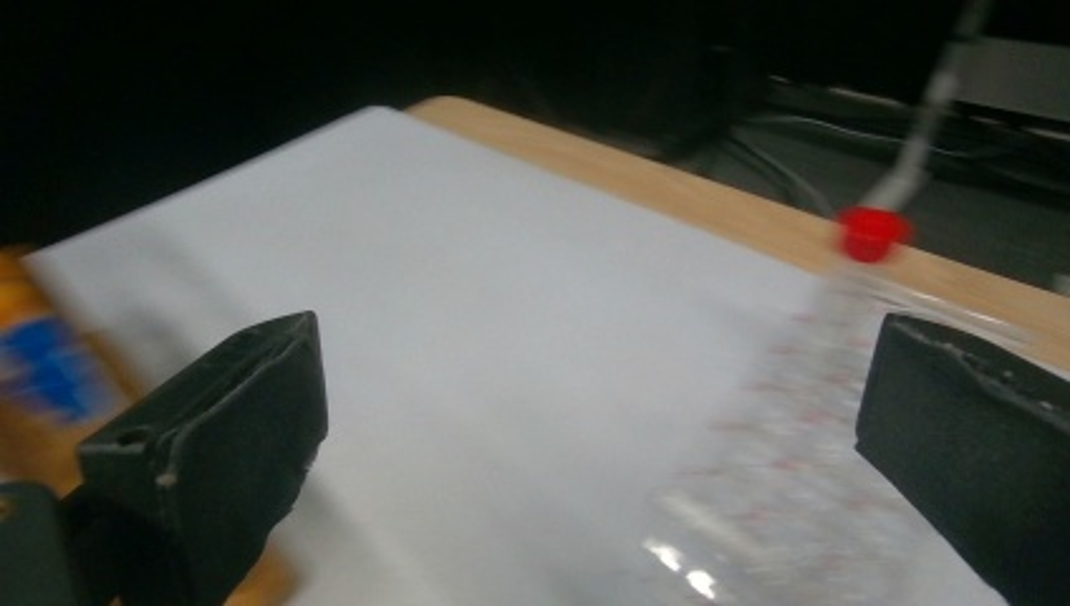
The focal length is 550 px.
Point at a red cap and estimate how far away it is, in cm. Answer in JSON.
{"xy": [874, 231], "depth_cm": 19.1}
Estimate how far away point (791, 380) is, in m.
0.302
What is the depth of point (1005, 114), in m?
1.611
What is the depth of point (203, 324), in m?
0.374
